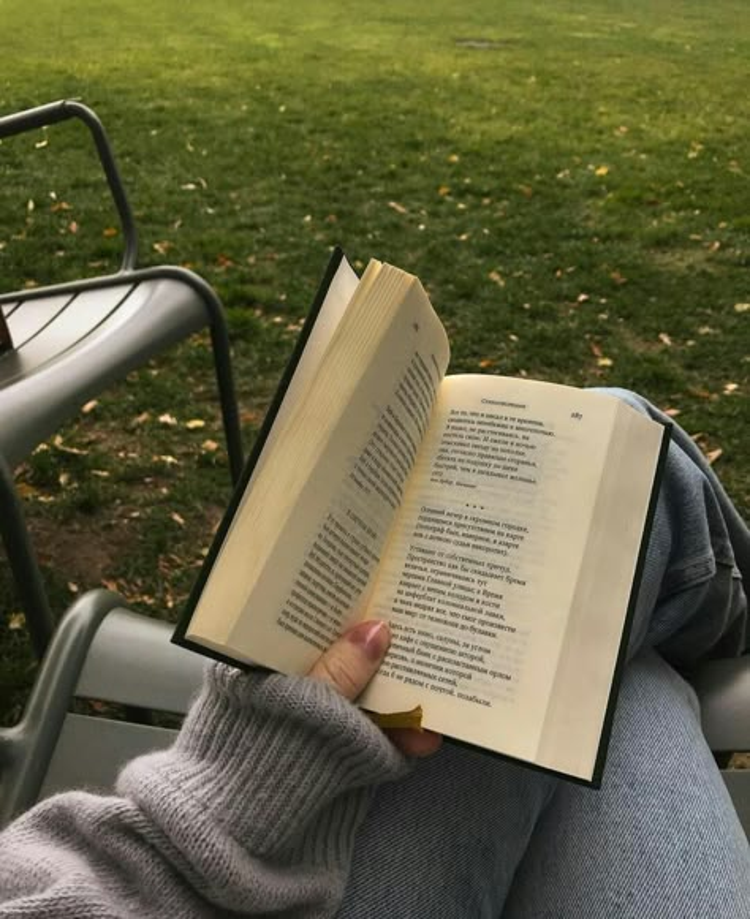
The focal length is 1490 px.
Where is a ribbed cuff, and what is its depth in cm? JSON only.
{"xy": [268, 769], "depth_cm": 63.7}
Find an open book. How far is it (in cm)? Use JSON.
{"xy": [435, 532], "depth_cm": 71.3}
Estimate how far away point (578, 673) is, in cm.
67.4
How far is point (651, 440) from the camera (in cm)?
73.2
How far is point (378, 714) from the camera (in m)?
0.665
